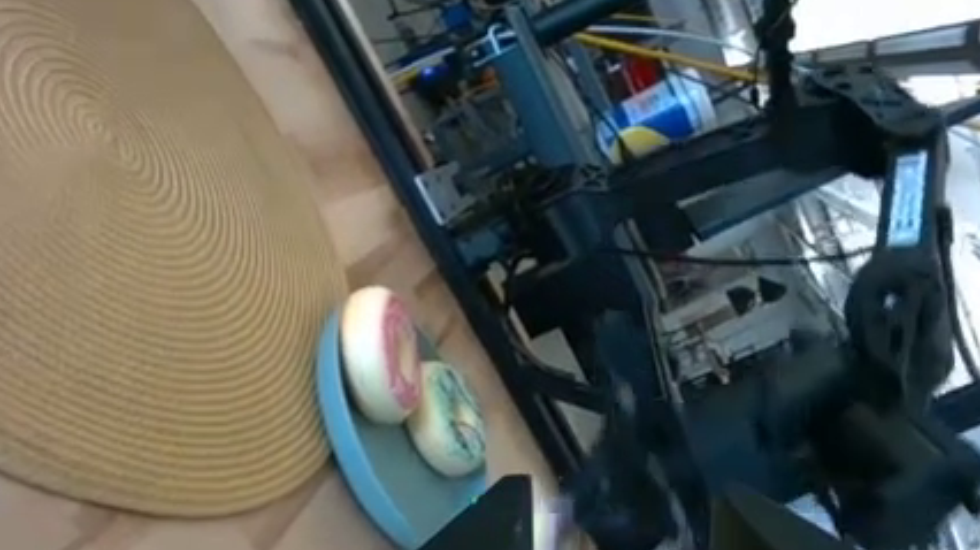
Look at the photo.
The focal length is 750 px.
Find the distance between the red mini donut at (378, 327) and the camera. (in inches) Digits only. 15.5
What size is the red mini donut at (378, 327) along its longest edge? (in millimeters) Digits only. 73
